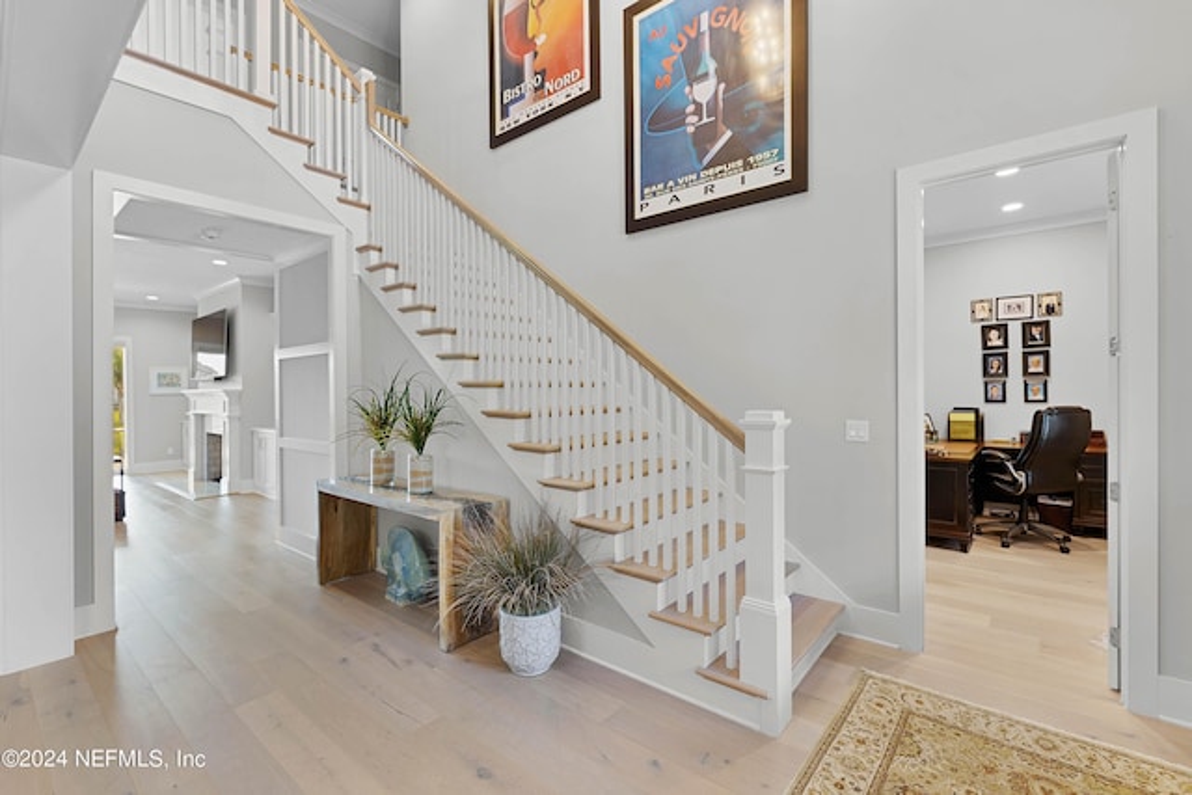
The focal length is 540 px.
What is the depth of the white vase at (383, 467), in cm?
343.0
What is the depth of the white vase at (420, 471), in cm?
314.5
